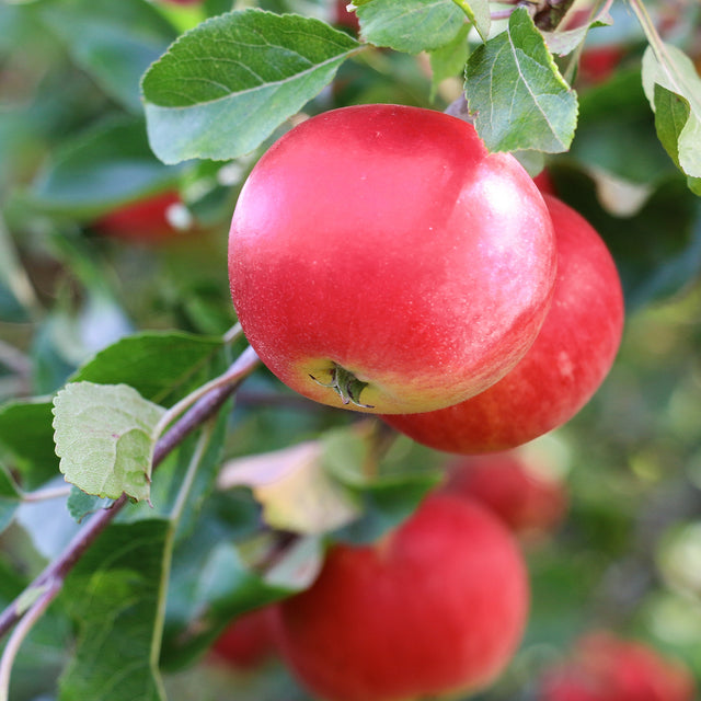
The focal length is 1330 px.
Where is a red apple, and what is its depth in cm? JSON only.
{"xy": [389, 259], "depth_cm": 28.4}
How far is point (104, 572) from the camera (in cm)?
38.8
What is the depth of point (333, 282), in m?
0.29
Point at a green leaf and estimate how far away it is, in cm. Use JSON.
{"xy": [237, 81], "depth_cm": 32.4}
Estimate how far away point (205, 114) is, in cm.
33.0
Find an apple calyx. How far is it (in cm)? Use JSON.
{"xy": [345, 386], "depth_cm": 30.6}
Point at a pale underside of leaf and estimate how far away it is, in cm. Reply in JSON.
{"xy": [105, 438], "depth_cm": 31.3}
